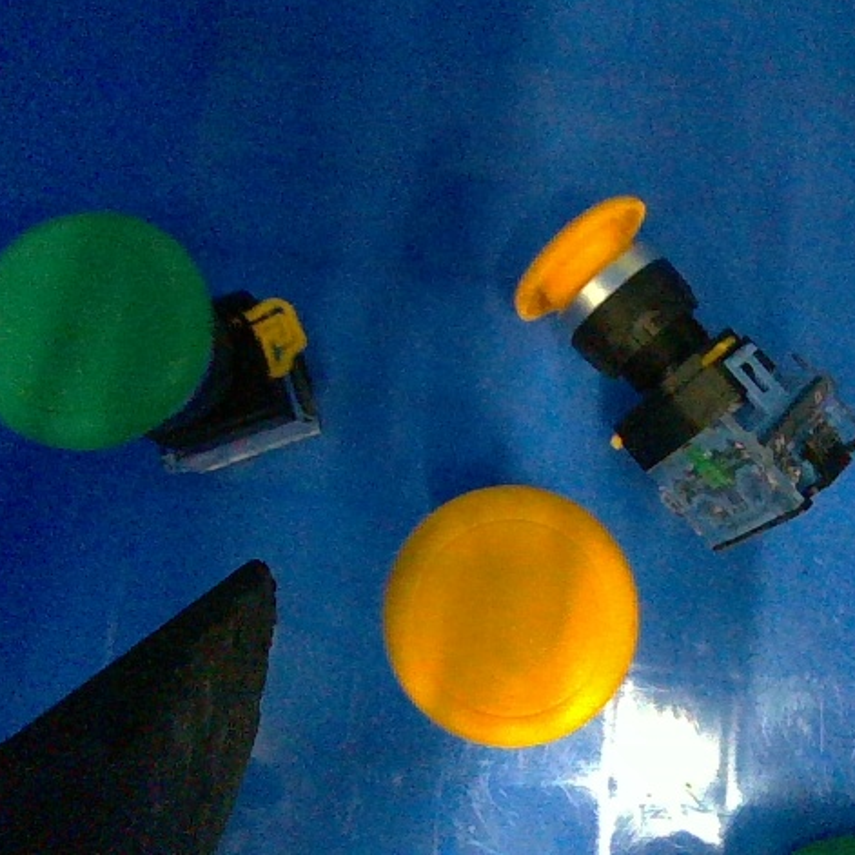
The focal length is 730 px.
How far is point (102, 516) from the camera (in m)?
0.18
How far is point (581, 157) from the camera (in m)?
0.20
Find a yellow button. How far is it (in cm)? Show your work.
Pixel: (511, 601)
Edges: (511, 487), (511, 746)
Size in pixels = 746 - 487 = 259 px
Physical size ≈ 3.8 cm
Distance from the camera = focal length * physical size / size in pixels = 730 * 3.8 / 259 = 10.7 cm
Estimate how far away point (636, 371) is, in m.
0.16
